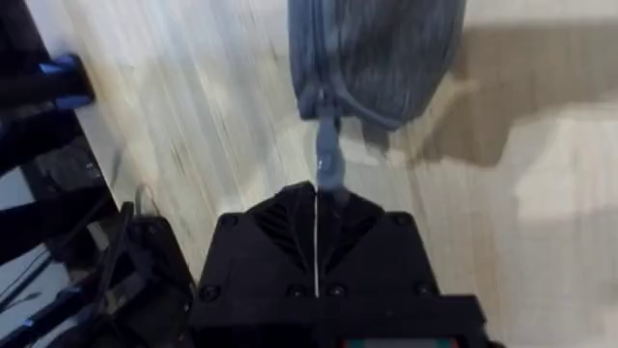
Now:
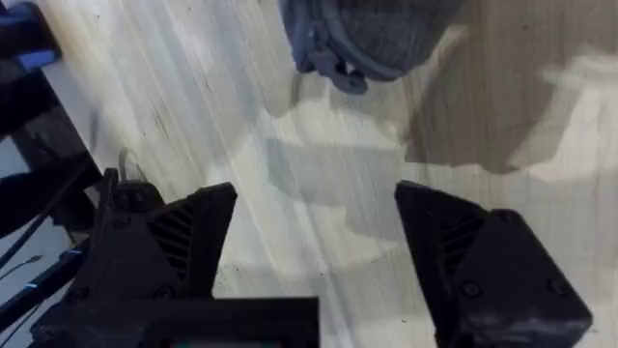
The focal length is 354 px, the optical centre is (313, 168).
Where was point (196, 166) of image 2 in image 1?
[208, 201]
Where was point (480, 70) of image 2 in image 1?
[465, 120]
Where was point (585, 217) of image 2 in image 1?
[568, 254]
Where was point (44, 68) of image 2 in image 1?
[77, 110]
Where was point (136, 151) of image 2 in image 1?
[153, 186]
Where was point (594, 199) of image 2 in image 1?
[574, 237]
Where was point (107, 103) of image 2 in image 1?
[131, 142]
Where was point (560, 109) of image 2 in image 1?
[537, 155]
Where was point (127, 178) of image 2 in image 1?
[142, 212]
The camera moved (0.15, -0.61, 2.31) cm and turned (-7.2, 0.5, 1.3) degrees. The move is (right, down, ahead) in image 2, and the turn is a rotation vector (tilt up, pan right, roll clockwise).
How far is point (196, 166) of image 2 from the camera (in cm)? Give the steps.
In image 1: (208, 201)
Lens distortion: small
With the camera's turn undone = (208, 201) rotated by (7.2, -0.5, -1.3) degrees = (205, 159)
Shift in x = 205 - 196 = 9 px, too small to triangulate
Depth ~ 30.2 cm
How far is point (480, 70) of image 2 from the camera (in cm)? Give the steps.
In image 1: (465, 120)
Lens distortion: small
With the camera's turn undone = (465, 120) rotated by (7.2, -0.5, -1.3) degrees = (464, 70)
Shift in x = 464 - 480 = -16 px
Pixels from centre = 464 - 313 = 151 px
Depth = (focal length * move right - pixels from centre * move ahead) / shift = (354 * 0.15 - 151 * 2.31) / (-16) = (53.1 - 348.81) / (-16) = -295.71 / (-16) = 18.5 cm
